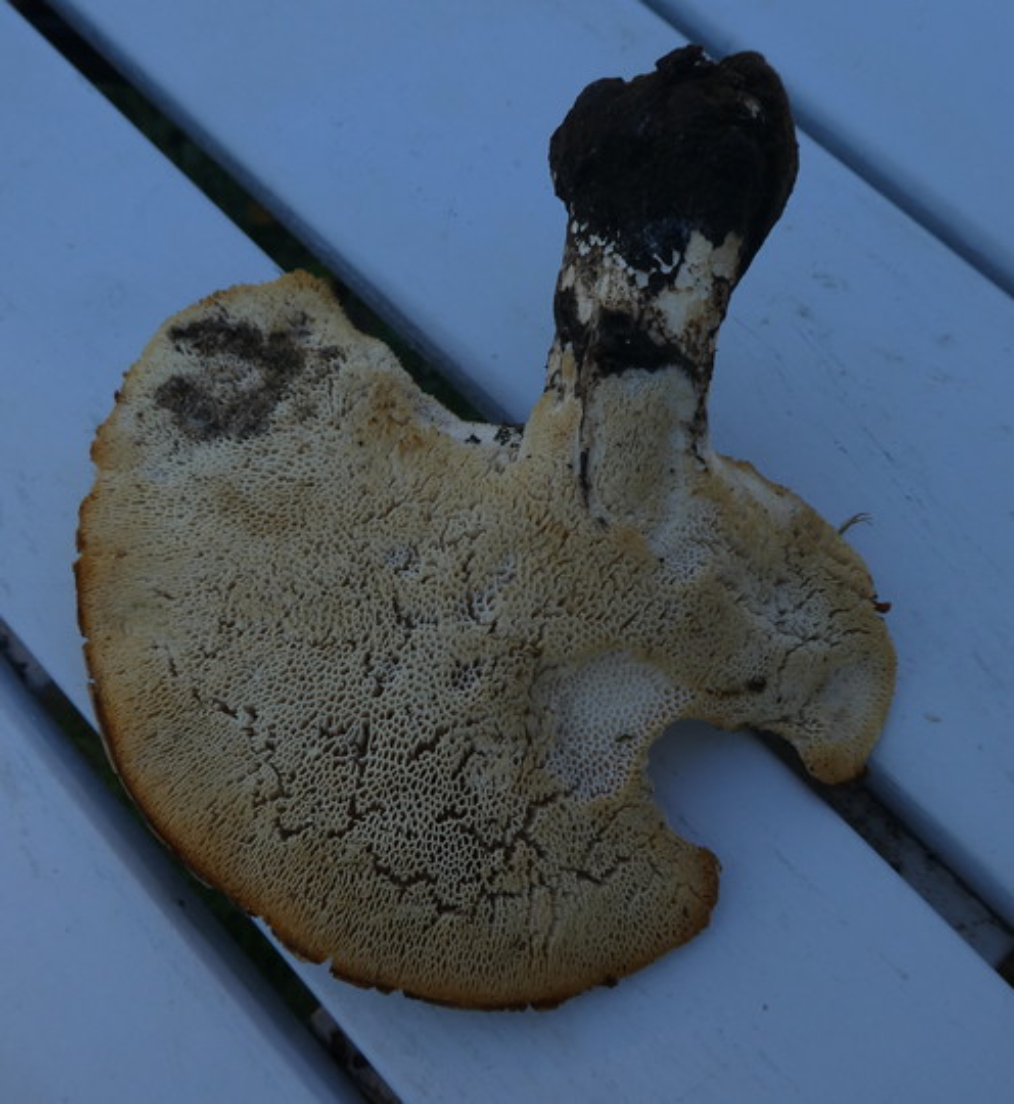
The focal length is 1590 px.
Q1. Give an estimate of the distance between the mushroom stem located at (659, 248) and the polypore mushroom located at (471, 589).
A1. 0.076 metres.

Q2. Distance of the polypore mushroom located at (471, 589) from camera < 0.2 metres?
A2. No.

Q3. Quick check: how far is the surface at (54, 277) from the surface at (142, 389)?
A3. 0.088 metres.

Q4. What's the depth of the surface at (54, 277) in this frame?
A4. 0.402 metres.

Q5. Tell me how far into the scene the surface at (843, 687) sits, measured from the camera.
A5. 0.349 metres.

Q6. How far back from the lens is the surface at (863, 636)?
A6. 0.347 metres.

